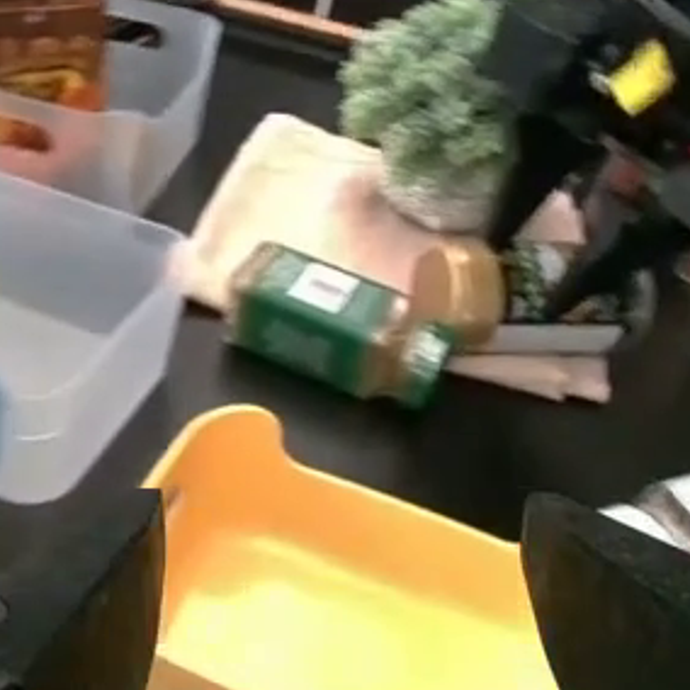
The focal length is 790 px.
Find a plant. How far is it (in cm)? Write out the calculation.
Location: (421, 103)
Endpoints: (416, 6), (430, 180)
Span in pixels = √((430 − 416)² + (180 − 6)²) = 175 px
Physical span ≈ 10.5 cm
Depth = focal length × physical span / span in pixels = 790 × 10.5 / 175 = 47.4 cm
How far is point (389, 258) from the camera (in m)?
0.481
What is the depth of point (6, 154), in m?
0.427
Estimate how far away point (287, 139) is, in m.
0.576
